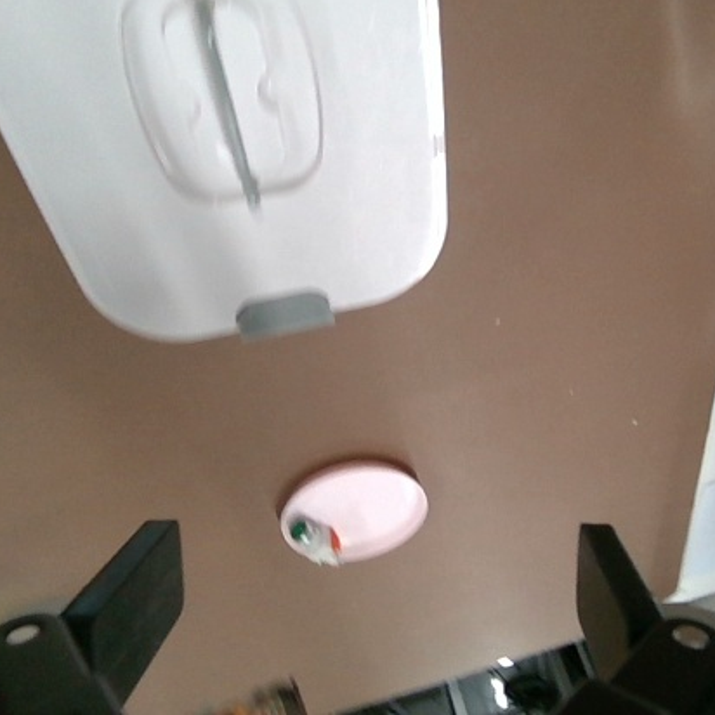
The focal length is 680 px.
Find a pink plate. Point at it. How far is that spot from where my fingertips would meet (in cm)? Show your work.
Where the fingertips would meet: pixel (379, 560), depth: about 16.4 cm
Pink plate: pixel (356, 511), depth: about 83.3 cm
Ahead = object depth - fingertip depth = 83.3 - 16.4 = 66.9 cm
Right of the fingertips: about -7.1 cm
Down from the fingertips: about 19.2 cm
Straight-line distance = sqrt(ahead^2 + right^2 + down^2) = sqrt(66.9^2 + (-7.1)^2 + 19.2^2) = 70.0 cm
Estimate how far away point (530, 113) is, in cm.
57.3
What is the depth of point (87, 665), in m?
0.10
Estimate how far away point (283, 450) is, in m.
0.76
